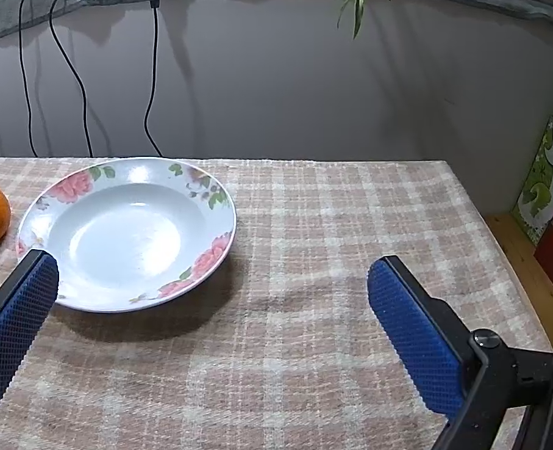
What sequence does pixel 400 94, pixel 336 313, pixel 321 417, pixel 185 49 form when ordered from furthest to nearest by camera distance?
pixel 400 94 > pixel 185 49 > pixel 336 313 > pixel 321 417

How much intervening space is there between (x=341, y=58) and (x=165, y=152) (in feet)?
1.059

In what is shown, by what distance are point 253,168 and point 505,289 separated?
28.5 centimetres

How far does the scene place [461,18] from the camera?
472 mm

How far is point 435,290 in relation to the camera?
285 mm

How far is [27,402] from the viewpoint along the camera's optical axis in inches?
7.12

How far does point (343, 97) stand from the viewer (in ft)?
1.818

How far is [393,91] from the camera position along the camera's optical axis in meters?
0.552

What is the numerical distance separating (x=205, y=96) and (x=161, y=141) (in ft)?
0.363

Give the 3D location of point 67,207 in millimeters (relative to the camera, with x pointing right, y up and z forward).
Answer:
(-184, 10, 298)

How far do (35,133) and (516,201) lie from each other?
1011 millimetres

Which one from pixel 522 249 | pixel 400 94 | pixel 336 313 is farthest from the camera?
pixel 522 249

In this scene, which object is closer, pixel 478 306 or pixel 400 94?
pixel 478 306

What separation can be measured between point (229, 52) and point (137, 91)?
15.7 cm

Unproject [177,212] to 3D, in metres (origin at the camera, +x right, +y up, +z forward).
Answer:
(-0.087, 0.010, 0.321)

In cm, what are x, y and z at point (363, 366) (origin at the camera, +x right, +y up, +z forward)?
(6.0, -9.5, 23.5)

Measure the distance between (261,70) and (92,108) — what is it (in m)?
0.282

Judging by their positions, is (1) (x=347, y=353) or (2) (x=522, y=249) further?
(2) (x=522, y=249)

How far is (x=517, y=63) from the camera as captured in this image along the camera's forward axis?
1.723 ft

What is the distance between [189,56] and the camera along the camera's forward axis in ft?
1.612

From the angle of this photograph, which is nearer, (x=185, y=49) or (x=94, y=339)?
(x=94, y=339)

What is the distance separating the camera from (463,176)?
67.9 cm

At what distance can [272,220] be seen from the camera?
34.1 cm
